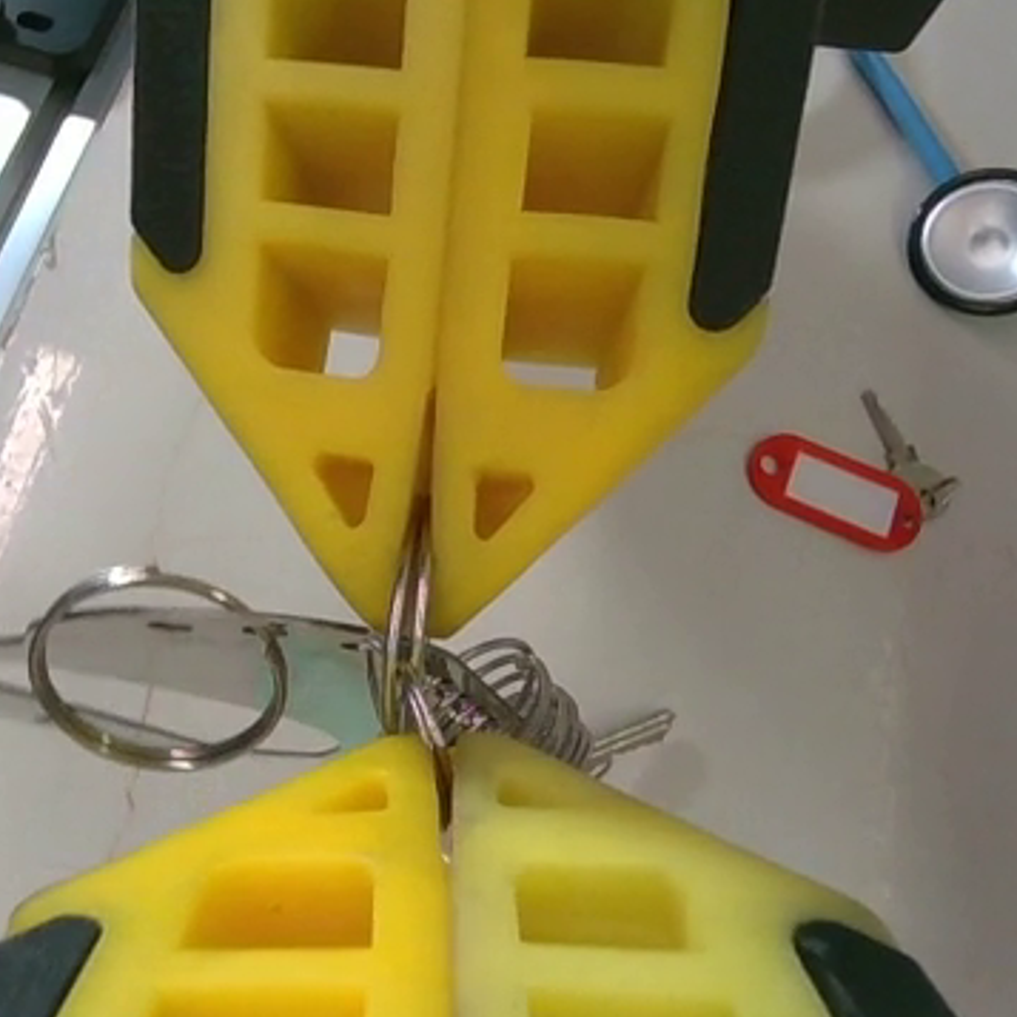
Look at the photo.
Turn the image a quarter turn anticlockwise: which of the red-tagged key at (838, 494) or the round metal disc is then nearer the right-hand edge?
the red-tagged key
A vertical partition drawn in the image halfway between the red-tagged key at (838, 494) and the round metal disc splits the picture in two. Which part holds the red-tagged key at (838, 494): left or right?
left
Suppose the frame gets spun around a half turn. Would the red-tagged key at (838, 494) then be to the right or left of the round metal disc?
right
